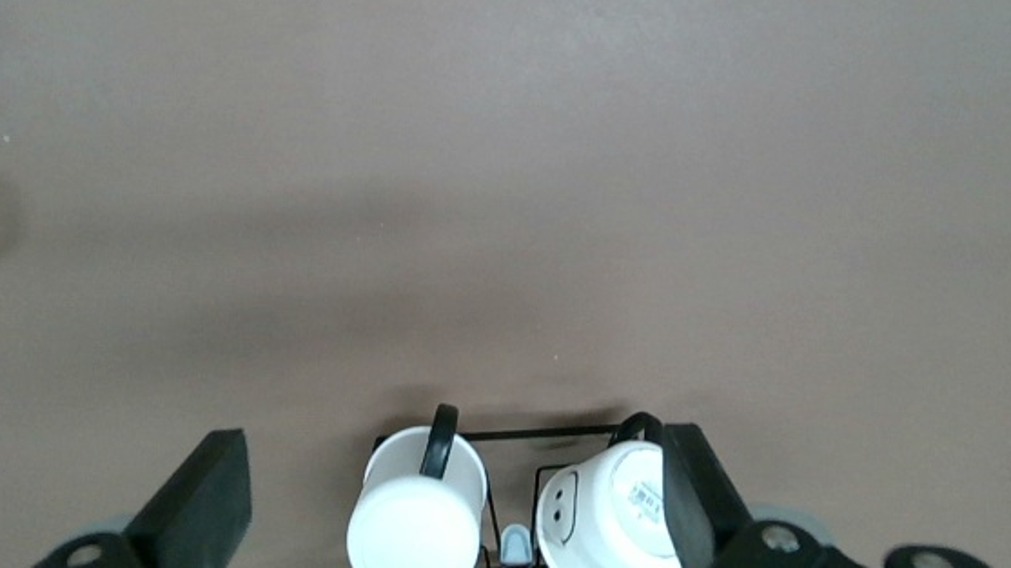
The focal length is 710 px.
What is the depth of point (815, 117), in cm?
58.4
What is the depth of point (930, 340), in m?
0.612
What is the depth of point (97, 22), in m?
0.558
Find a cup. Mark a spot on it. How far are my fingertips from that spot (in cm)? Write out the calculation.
Where the fingertips would meet: at (457, 438), depth ≈ 16.4 cm
Cup: at (412, 534), depth ≈ 44.7 cm
Forward = object depth − fingertip depth = 44.7 − 16.4 = 28.3 cm
Right of the fingertips ≈ -4.7 cm
Down from the fingertips ≈ 16.6 cm
Distance = √(forward² + right² + down²) = √(28.3² + (-4.7)² + 16.6²) = 33.1 cm
